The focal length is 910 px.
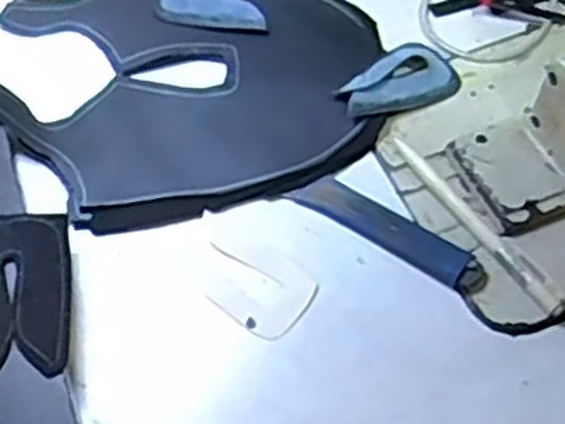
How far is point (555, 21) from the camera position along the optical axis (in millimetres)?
573

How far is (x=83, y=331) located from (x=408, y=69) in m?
0.25

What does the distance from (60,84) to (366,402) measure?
1.196 feet

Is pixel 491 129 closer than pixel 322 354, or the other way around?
pixel 322 354

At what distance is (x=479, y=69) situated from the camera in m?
0.56

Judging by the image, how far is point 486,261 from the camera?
49.4 centimetres

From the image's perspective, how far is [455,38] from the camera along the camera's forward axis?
576mm

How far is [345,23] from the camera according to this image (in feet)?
1.90

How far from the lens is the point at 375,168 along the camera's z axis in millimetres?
529

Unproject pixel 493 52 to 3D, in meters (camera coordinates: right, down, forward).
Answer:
(0.131, -0.100, 0.568)

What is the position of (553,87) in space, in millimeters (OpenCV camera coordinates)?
(144, -67, 490)

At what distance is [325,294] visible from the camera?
0.49 m

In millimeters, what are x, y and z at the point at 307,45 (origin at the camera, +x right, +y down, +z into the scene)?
(16, -107, 573)

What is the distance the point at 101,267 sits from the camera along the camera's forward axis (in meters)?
0.50

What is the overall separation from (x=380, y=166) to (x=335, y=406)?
143 millimetres

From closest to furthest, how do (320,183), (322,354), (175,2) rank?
(322,354) → (320,183) → (175,2)

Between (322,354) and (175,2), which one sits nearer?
(322,354)

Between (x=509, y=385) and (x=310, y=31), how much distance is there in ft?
0.81

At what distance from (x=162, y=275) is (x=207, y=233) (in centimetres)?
3.4

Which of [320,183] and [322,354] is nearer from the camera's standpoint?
[322,354]

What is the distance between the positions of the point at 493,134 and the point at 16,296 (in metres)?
0.28

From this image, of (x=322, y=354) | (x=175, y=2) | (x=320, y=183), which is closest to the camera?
(x=322, y=354)

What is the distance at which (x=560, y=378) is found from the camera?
1.529ft
